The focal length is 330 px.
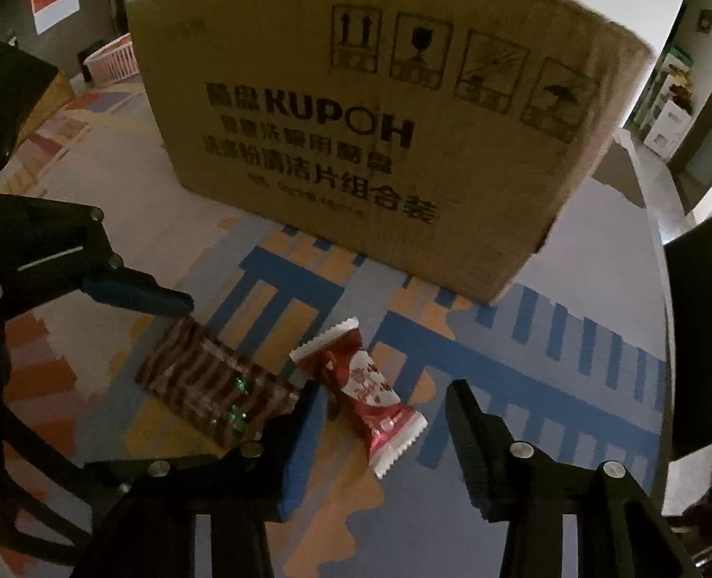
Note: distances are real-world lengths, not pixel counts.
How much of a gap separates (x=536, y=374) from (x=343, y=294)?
4.42 inches

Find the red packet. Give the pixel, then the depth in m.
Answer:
[366, 385], 0.129 m

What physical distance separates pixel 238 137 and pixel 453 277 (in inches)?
5.17

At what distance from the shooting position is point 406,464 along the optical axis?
128mm

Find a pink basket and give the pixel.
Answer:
(111,60)

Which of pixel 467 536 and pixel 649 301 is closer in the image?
pixel 467 536

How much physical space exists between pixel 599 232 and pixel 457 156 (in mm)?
194

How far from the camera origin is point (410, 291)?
0.174m

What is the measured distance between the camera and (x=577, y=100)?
0.064 meters

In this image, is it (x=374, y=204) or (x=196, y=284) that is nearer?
(x=374, y=204)

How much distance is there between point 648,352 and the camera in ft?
0.502

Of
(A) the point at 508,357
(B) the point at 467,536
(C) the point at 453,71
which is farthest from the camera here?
(A) the point at 508,357

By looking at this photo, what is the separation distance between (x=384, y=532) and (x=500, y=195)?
5.69 inches

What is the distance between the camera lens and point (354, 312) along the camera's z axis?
0.167 metres

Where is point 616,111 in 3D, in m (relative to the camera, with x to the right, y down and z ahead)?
(0.072, -0.052, 0.060)

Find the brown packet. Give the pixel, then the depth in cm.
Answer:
[207,380], 13.8 cm

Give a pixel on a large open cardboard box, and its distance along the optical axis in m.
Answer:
(381, 147), 0.115 m

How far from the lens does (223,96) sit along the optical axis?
12.4 centimetres

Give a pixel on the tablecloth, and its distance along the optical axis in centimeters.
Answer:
(488, 544), 10.5 centimeters

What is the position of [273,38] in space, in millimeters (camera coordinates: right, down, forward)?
(-32, -91, 90)

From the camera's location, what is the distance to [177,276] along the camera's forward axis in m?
0.177

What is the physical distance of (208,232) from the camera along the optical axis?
0.195m
